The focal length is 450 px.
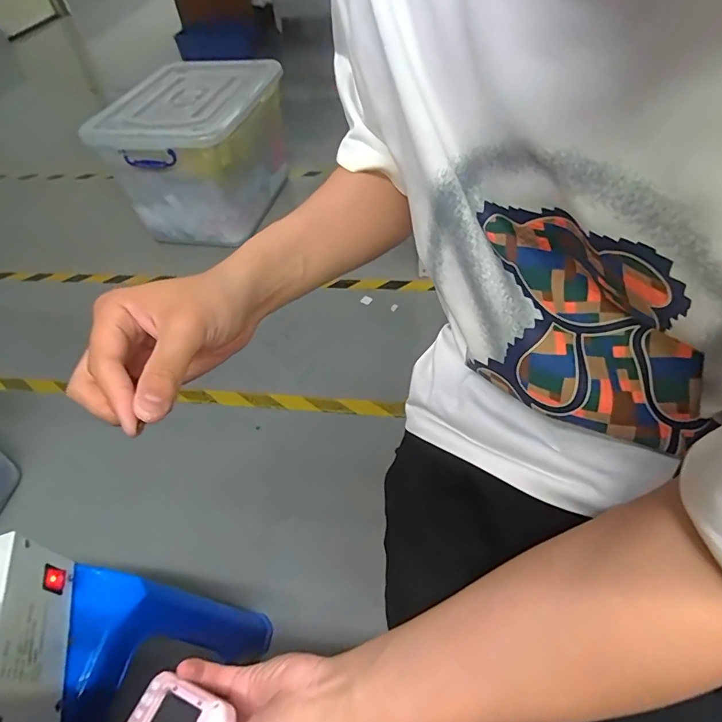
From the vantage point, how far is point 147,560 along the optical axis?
3.333 ft

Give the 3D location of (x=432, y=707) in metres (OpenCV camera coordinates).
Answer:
(0.039, 0.188, 0.245)

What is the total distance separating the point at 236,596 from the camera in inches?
38.01

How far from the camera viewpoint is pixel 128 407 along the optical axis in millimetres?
250

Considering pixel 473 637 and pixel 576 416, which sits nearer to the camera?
pixel 473 637

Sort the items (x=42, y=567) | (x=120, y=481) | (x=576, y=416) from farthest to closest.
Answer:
1. (x=120, y=481)
2. (x=42, y=567)
3. (x=576, y=416)

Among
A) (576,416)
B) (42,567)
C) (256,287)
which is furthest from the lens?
(42,567)

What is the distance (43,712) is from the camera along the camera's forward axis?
41.6 centimetres

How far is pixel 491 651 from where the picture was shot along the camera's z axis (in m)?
0.238

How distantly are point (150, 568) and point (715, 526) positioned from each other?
1.091 meters

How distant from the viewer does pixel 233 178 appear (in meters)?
1.626

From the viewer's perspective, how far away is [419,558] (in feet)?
1.176

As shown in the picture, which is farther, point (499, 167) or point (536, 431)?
point (536, 431)

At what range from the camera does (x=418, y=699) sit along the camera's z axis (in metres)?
0.249

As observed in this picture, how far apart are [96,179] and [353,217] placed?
86.45 inches

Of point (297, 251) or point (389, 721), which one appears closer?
point (389, 721)

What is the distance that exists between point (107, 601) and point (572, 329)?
1.796ft

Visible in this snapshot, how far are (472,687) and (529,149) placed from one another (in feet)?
0.889

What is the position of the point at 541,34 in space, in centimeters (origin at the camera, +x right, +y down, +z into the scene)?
(7.5, -13.5, 18.7)

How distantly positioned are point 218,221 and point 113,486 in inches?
37.27

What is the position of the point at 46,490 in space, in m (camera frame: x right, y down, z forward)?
(-0.758, 0.312, 1.089)

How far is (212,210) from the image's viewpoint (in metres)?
1.597

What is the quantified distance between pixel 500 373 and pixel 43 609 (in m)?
0.489
